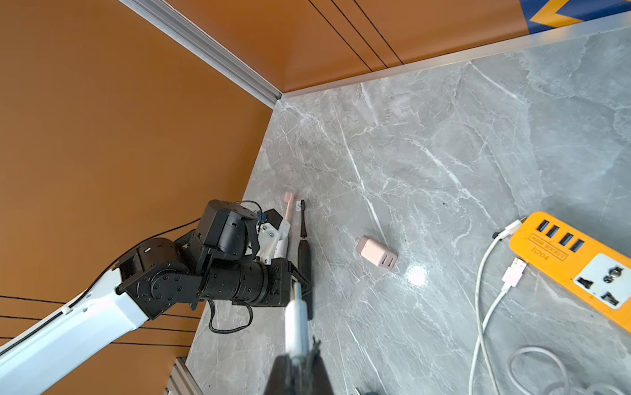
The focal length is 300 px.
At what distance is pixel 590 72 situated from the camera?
369 millimetres

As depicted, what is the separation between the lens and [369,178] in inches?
21.20

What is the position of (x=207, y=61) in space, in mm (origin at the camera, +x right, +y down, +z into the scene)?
(-276, -320, 751)

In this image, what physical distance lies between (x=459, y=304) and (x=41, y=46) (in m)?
0.818

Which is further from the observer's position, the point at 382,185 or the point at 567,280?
the point at 382,185

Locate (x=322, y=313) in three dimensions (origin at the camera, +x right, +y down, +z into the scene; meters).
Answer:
(0.009, 0.183, 0.513)

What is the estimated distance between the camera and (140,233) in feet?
2.274

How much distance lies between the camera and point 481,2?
43.2 cm

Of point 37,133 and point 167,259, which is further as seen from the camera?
point 37,133

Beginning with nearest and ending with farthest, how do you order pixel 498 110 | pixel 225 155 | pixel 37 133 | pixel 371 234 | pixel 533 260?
pixel 533 260 → pixel 498 110 → pixel 371 234 → pixel 37 133 → pixel 225 155

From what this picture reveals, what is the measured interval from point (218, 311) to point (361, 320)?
1.356 feet

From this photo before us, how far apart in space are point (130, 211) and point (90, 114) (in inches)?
8.21

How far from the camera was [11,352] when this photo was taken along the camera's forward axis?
0.282 m

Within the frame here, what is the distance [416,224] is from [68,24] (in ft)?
2.417

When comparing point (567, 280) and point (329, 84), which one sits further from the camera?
point (329, 84)

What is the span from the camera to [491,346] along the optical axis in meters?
0.347

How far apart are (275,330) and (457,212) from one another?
379mm

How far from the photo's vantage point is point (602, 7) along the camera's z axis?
39.2 centimetres

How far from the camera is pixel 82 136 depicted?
1.973 feet

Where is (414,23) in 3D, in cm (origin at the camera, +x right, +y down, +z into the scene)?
(15.9, -26.2, 49.8)

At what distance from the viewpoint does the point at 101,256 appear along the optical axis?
64.7cm

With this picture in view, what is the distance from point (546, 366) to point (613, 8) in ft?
1.313

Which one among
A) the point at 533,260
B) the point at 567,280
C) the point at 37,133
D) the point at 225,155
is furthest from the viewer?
the point at 225,155
